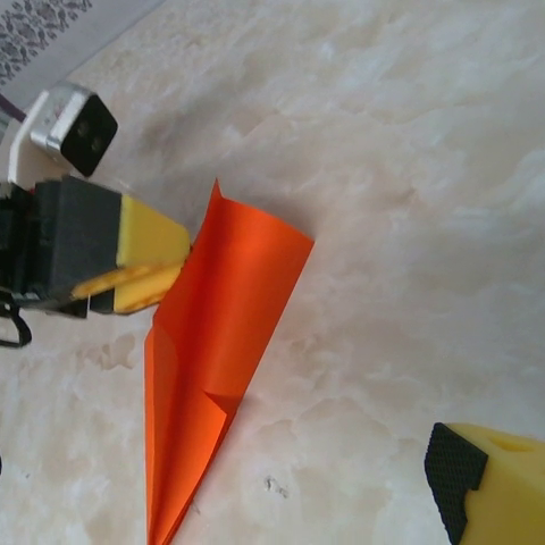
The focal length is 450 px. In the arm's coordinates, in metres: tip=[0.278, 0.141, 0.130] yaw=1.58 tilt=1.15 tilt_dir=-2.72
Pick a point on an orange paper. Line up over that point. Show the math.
Orange paper: pixel (215, 323)
Going straight down, the gripper lands at: (420, 490)
Error right in the image ≈ -0.080 m
Error up in the image ≈ 0.087 m
Image right, in the arm's axes = (cos(yaw), sin(yaw)) = (cos(1.58), sin(1.58)) = (-0.009, 1.000)
Image up, in the arm's axes = (-sin(yaw), cos(yaw)) = (-1.000, -0.009)
Move = error right × image right + error up × image up = -0.080 × (-0.009, 1.000) + 0.087 × (-1.000, -0.009) = (-0.086, -0.081) m
Goal = tip + move = (0.278, 0.141) + (-0.086, -0.081) = (0.192, 0.060) m
Distance to move = √((-0.086)² + (-0.081)²) = 0.118 m
Lined up before the move (within 0.02 m)? 0.118 ≥ 0.02, so no
